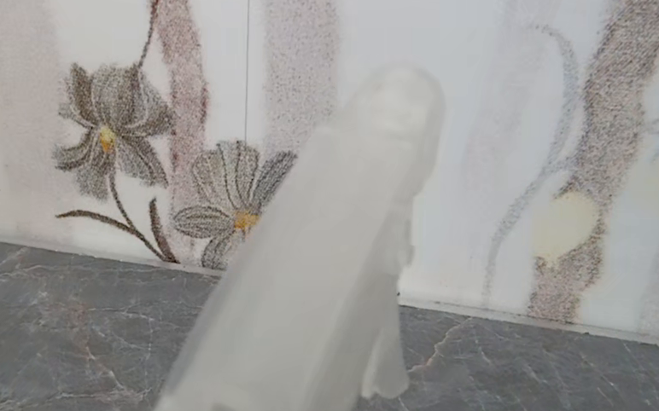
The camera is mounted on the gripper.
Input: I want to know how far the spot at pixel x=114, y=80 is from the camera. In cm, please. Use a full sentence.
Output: The spot at pixel x=114, y=80 sits 35.6 cm from the camera.
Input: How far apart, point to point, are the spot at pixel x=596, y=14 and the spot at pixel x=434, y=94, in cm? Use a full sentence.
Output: Between the spot at pixel x=596, y=14 and the spot at pixel x=434, y=94, the distance is 8.2 cm.
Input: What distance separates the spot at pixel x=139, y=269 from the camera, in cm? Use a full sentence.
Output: The camera sees the spot at pixel x=139, y=269 at a depth of 38.4 cm.
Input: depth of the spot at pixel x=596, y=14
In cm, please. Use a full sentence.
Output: The spot at pixel x=596, y=14 lies at roughly 32.3 cm from the camera.
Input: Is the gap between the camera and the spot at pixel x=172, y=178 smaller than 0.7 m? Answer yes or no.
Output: yes
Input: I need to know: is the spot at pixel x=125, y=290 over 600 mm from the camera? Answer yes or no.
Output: no
